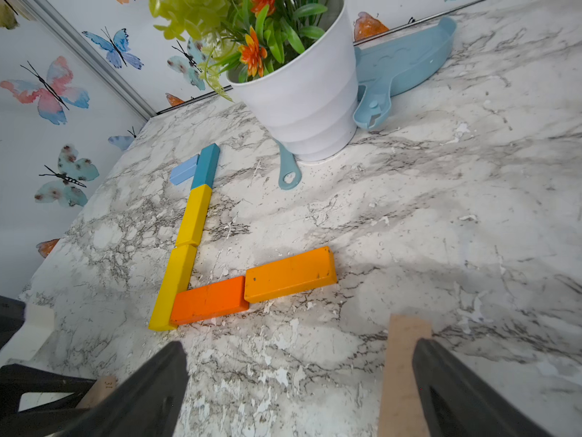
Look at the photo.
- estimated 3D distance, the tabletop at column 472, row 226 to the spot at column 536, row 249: 37 mm.
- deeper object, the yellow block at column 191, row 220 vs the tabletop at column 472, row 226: The yellow block.
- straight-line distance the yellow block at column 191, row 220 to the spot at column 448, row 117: 320 mm.
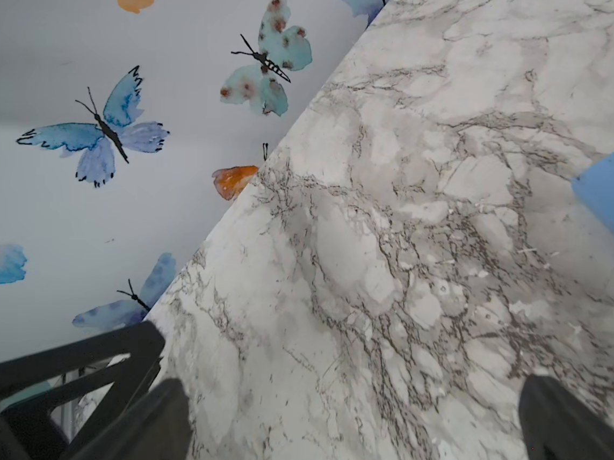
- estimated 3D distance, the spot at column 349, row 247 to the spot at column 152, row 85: 306 mm.
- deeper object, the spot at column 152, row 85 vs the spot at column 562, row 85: The spot at column 152, row 85.
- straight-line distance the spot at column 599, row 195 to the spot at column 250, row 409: 284 mm.
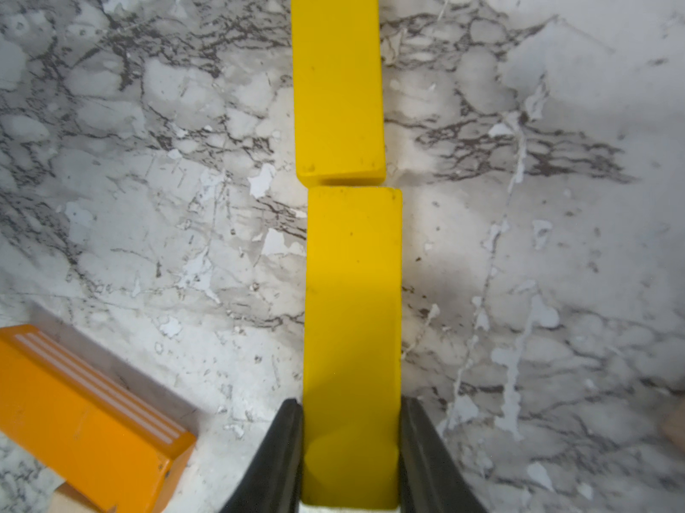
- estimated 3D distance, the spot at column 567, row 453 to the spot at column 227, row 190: 144 mm.
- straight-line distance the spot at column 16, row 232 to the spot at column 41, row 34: 82 mm.
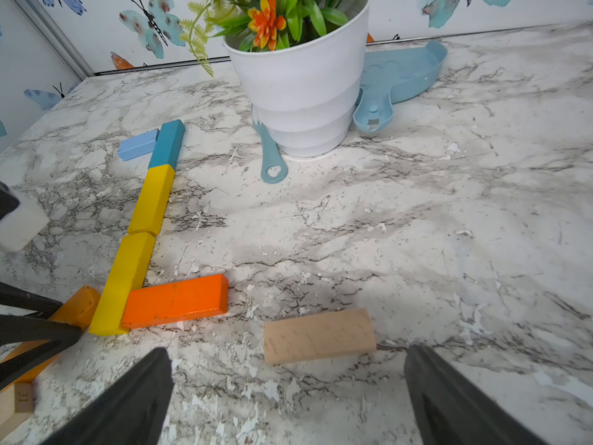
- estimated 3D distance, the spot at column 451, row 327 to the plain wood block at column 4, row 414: 338 mm.
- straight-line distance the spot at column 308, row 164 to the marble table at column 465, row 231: 156 mm.
